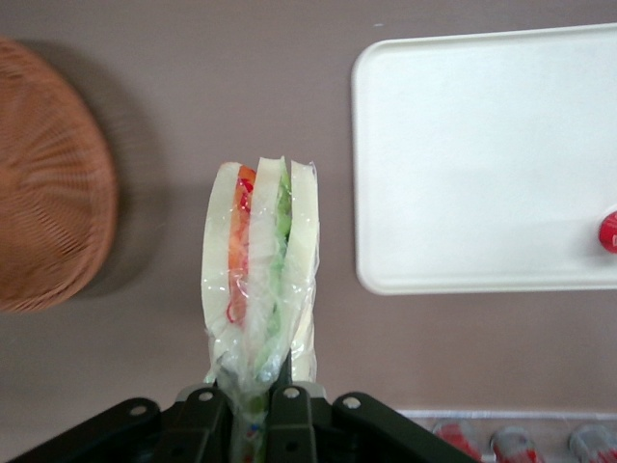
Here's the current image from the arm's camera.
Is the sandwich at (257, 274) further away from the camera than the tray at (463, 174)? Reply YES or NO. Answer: NO
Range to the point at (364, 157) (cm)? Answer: 39.9
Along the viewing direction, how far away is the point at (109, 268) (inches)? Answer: 18.1
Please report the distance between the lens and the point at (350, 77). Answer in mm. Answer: 381
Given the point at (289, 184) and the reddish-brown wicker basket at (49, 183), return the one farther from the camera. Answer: reddish-brown wicker basket at (49, 183)
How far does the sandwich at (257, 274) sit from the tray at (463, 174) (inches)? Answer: 12.9
